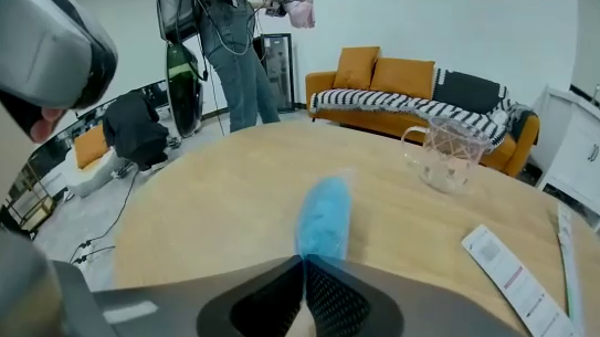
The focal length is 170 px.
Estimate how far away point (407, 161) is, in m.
0.275
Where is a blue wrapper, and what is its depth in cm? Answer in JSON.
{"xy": [324, 211], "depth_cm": 12.9}
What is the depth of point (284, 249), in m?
0.161
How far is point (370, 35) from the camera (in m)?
1.332
